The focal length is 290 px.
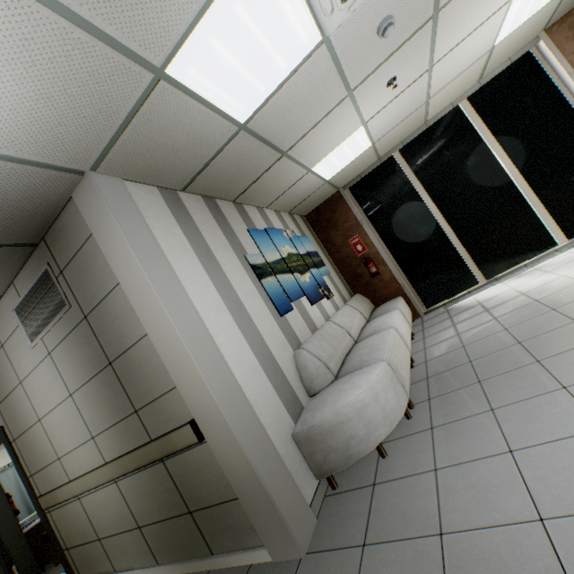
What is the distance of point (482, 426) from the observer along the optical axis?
2.20 meters

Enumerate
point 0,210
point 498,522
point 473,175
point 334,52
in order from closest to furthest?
point 498,522
point 0,210
point 334,52
point 473,175

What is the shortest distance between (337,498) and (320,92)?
12.5 feet

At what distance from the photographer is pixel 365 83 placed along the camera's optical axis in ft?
10.8

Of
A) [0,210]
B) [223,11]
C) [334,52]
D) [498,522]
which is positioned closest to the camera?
[498,522]

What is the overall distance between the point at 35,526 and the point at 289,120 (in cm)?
740

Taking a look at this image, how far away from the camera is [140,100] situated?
2.00m

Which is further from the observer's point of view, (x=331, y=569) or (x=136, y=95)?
(x=136, y=95)

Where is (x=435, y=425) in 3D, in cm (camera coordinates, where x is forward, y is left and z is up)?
(252, -130, -122)

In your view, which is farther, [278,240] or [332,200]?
[332,200]

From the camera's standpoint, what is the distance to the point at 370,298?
6504 millimetres

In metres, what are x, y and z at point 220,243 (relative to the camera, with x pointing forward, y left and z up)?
(3.31, 0.77, 0.50)

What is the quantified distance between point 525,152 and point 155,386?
6889mm

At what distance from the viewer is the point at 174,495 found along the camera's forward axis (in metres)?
2.51

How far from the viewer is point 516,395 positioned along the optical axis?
7.57 ft

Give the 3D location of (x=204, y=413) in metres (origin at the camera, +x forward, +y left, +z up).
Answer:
(2.17, 0.62, -0.95)

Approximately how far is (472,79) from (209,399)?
20.9 feet

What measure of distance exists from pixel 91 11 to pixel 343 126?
3.13 m

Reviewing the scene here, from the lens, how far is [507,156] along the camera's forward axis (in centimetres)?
525

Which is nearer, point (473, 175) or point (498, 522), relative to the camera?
point (498, 522)

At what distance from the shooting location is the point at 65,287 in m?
2.69

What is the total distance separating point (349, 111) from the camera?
364cm

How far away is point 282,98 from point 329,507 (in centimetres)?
363
